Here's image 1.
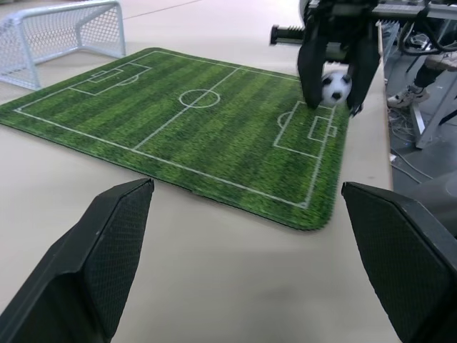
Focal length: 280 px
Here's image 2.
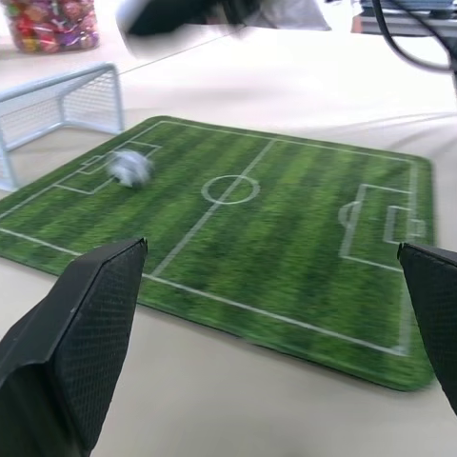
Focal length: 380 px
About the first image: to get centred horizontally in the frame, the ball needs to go left.
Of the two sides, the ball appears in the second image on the left.
